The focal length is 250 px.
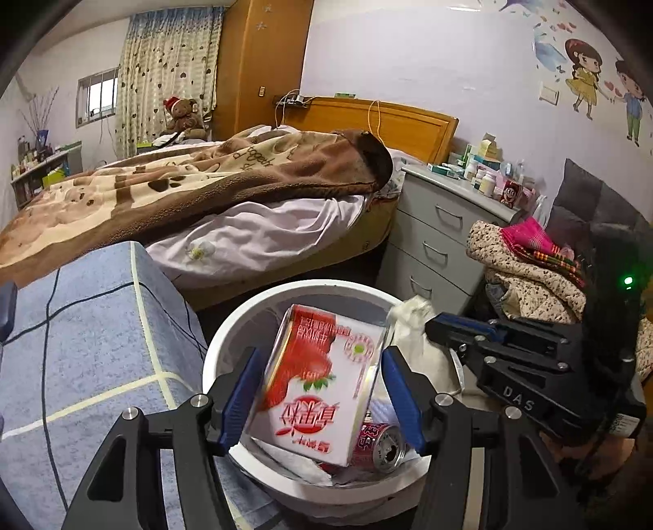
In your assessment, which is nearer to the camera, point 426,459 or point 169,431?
point 169,431

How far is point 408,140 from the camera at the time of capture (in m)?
1.010

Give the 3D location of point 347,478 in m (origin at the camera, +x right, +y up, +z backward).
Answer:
(0.022, -0.188, -0.191)

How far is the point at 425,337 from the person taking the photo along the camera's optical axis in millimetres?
174

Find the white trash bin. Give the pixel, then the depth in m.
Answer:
(229, 338), 0.223 m

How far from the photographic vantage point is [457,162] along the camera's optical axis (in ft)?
2.983

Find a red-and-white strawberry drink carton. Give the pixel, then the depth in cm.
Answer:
(322, 387), 10.4 cm

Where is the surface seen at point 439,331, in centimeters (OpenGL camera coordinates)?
(8.3, -3.3, -16.5)

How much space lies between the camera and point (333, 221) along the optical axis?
25.46 inches

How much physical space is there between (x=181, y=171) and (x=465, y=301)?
109.4cm

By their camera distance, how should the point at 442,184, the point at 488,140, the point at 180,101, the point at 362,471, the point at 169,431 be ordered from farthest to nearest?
the point at 180,101 → the point at 488,140 → the point at 442,184 → the point at 362,471 → the point at 169,431

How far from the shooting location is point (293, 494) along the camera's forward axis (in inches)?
4.75

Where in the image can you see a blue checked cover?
(94, 347)

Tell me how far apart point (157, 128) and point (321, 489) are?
8.909ft

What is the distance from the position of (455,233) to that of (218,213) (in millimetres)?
664

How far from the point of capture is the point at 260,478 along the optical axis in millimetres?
127

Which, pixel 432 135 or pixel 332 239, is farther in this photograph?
pixel 432 135

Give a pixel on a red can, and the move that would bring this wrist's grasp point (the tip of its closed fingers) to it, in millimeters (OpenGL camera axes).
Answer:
[379,446], offset (47, -101, -47)

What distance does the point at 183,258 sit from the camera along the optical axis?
0.453 m

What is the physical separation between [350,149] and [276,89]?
1.413 metres

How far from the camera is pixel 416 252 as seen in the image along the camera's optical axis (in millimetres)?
823
